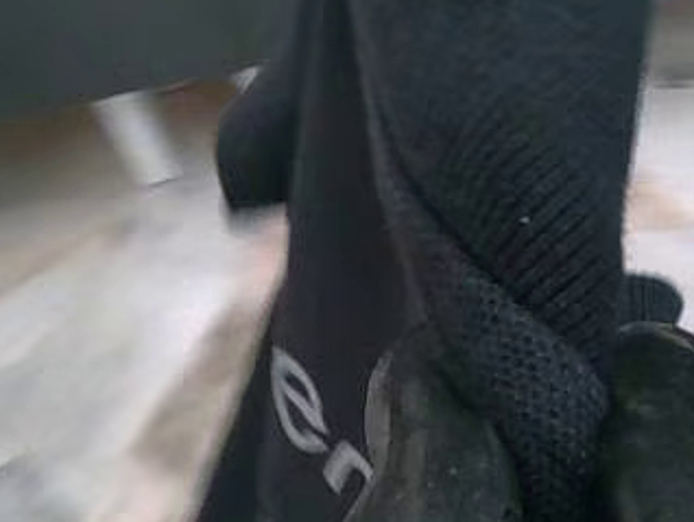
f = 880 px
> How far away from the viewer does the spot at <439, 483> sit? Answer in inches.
I'd say 2.4 in.
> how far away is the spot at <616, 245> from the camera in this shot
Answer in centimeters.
It's 7.3 cm away.
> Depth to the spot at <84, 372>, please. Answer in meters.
Approximately 1.069 m.
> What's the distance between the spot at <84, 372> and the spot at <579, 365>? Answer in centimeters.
It comes to 106.0 cm.
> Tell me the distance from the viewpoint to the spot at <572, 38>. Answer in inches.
Looks like 2.9 in.
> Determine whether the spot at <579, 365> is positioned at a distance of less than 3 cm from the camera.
no
